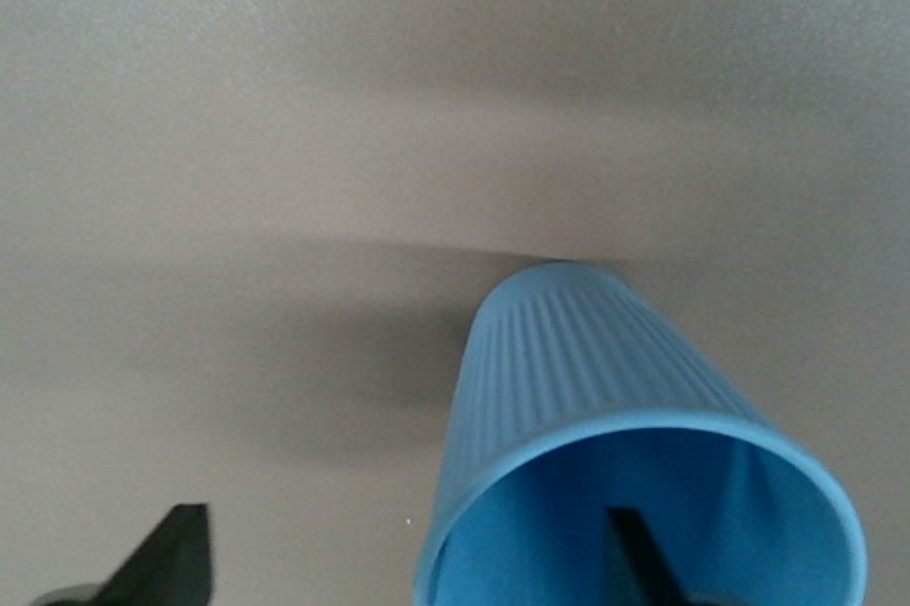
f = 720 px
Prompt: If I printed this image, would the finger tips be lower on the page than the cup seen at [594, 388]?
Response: Yes.

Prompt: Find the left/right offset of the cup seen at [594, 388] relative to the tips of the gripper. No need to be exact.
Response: Looks like 0.04 meters to the right.

